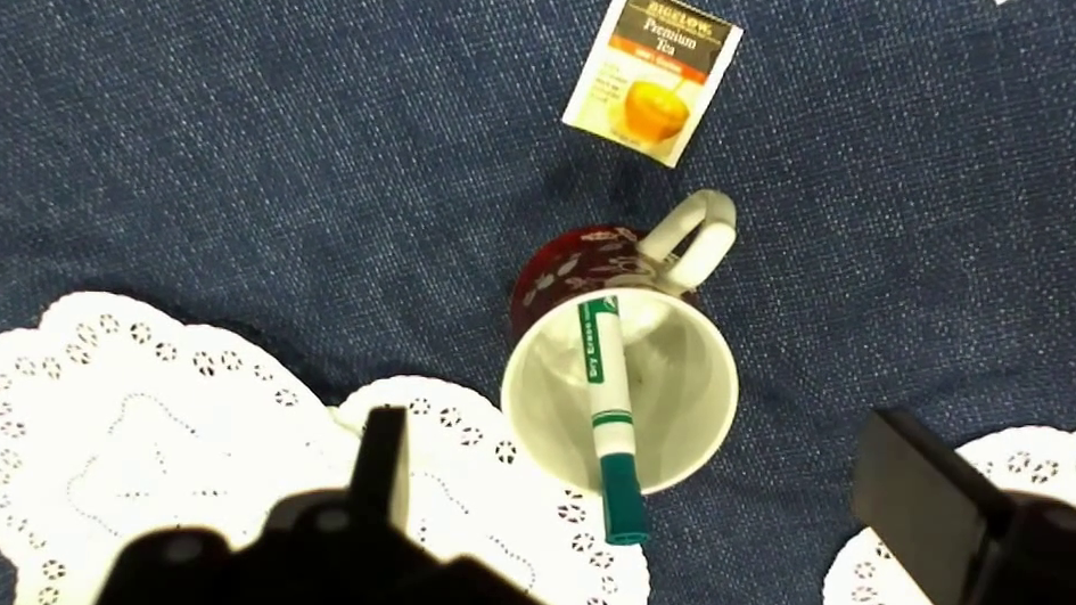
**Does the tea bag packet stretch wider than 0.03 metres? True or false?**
true

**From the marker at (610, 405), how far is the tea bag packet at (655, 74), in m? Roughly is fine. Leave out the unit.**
0.15

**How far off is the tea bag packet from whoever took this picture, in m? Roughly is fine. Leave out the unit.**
0.36

